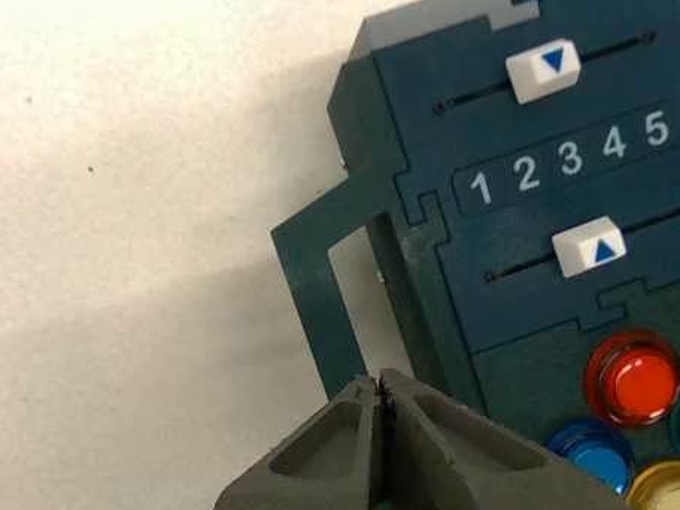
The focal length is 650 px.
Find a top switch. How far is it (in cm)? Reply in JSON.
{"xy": [545, 67], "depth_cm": 18.6}
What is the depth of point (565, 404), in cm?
21.3
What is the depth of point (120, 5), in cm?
27.2
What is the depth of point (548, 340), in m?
0.210
